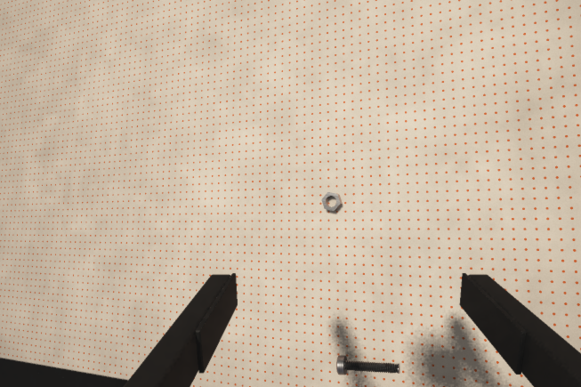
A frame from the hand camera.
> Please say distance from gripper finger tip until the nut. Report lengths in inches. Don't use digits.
seven inches
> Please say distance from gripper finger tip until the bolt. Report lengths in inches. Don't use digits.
seven inches
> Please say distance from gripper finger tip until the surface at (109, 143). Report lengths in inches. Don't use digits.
fifteen inches
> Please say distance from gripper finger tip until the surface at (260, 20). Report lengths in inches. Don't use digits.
thirteen inches
